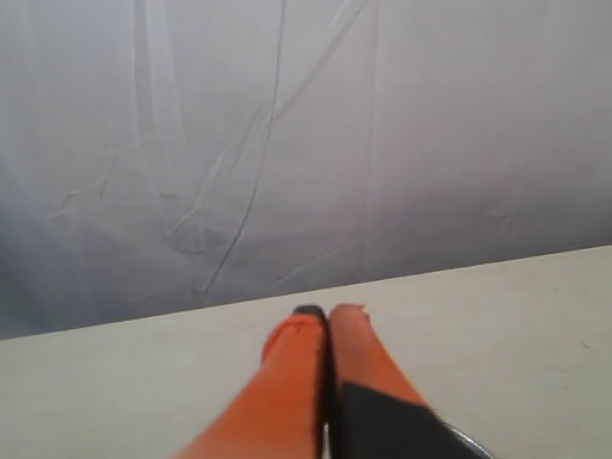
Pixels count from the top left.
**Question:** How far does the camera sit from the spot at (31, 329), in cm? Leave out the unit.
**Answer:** 87.1

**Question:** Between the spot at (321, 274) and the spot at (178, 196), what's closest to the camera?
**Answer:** spot at (178, 196)

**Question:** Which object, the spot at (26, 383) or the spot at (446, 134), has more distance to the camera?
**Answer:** spot at (446, 134)

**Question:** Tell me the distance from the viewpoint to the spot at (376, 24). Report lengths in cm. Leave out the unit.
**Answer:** 75.6

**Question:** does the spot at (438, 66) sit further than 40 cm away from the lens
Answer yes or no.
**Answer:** Yes

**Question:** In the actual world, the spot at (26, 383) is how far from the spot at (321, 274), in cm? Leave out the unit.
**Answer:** 46.1

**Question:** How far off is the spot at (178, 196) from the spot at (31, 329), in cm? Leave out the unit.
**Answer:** 29.3

